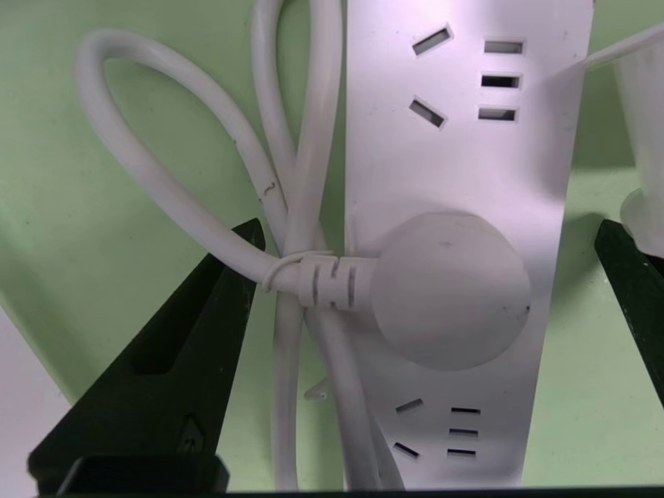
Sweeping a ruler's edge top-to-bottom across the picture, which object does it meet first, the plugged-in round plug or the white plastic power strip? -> The white plastic power strip.
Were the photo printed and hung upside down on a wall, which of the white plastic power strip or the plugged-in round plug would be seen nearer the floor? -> The white plastic power strip.
